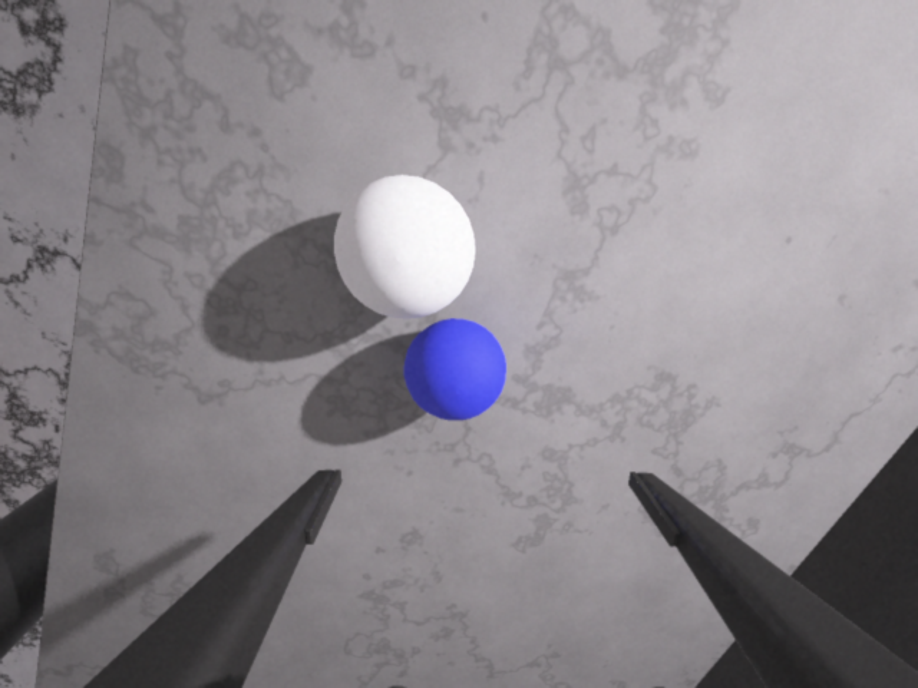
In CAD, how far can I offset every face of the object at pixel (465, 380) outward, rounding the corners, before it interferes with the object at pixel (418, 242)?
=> 0.3 in
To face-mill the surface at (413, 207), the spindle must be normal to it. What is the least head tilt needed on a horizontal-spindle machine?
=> 52°
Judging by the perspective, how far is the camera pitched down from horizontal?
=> 71°
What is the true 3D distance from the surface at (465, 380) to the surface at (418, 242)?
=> 2.7 in
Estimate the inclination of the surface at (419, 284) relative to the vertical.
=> 66°
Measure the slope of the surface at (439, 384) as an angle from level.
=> 21°
